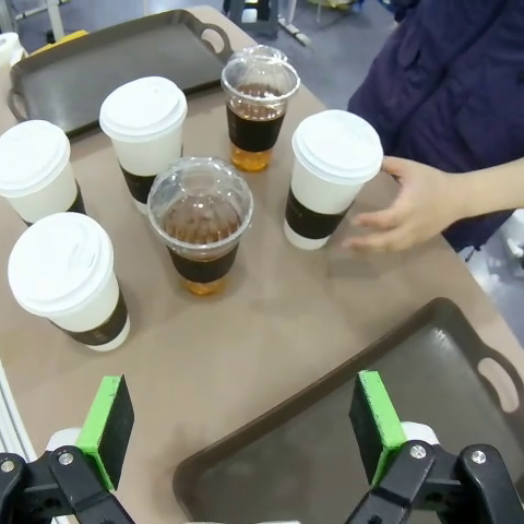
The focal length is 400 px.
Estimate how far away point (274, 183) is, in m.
0.536
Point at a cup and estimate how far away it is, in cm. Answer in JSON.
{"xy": [201, 202], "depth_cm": 30.3}
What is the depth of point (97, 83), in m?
0.606
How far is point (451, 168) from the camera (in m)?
0.528
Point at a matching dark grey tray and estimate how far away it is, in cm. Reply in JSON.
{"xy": [292, 466], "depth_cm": 37.5}
